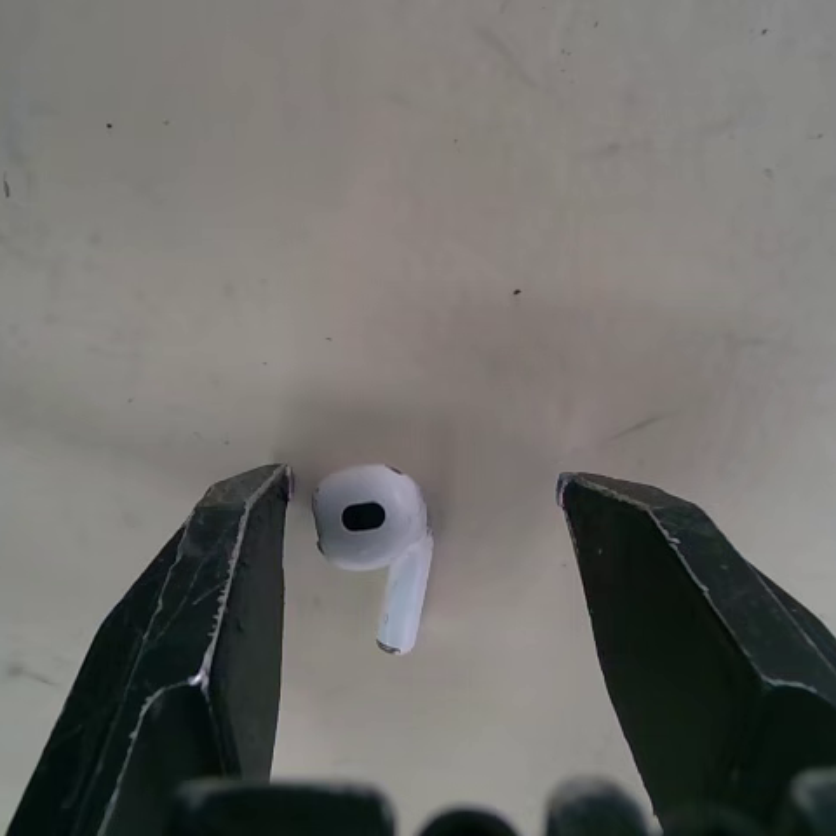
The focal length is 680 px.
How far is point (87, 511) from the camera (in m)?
0.100
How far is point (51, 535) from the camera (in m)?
0.101
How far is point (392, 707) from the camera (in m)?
0.109
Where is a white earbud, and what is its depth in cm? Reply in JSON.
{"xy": [371, 512], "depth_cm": 10.0}
